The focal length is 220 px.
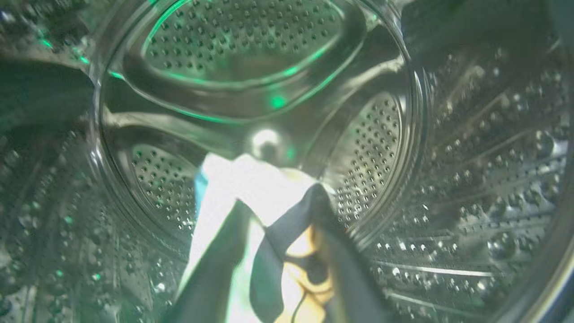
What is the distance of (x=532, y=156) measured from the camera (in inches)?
9.07

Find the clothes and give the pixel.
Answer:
(232, 180)
